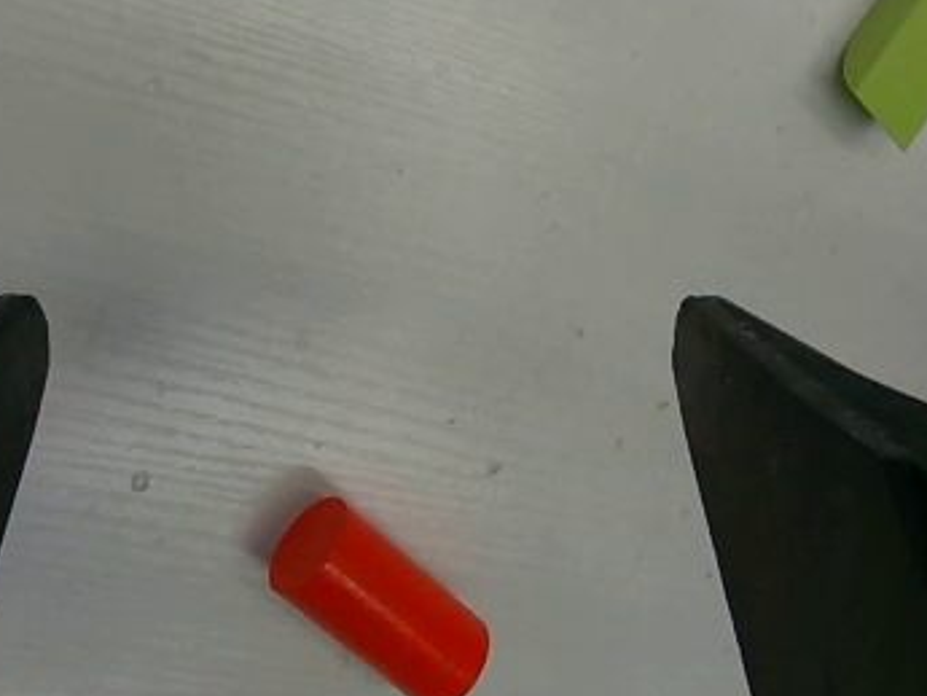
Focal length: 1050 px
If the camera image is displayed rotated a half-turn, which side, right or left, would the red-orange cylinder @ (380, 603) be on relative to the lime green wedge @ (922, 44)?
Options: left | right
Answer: right
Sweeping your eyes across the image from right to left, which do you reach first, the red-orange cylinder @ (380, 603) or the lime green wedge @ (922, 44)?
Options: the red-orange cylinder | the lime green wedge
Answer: the lime green wedge
